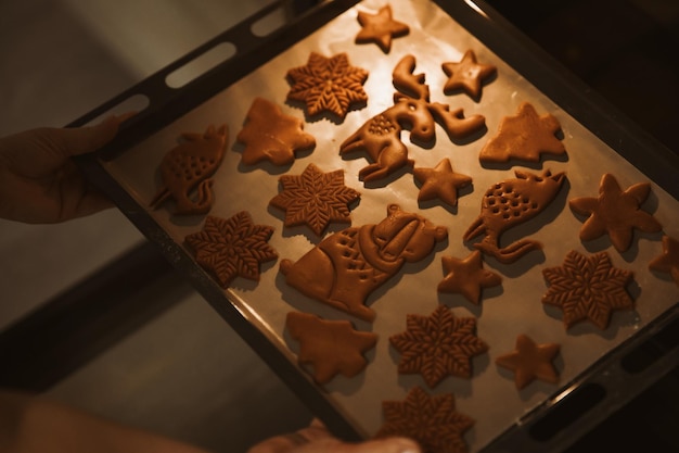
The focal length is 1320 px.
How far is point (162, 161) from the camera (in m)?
0.955
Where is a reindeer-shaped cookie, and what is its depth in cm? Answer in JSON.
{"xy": [407, 118], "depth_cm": 94.1}
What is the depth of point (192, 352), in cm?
111.3
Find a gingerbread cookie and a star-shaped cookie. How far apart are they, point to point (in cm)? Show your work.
Gingerbread cookie: pixel (361, 261), depth ≈ 89.6 cm
Star-shaped cookie: pixel (438, 345), depth ≈ 86.3 cm
Offset in the image plane ≈ 7.4 cm
Depth offset = 89.6 - 86.3 = 3.3 cm
Distance = sqrt(offset in the image plane^2 + depth offset^2) = sqrt(7.4^2 + 3.3^2) = 8.1 cm
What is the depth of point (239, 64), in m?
0.975
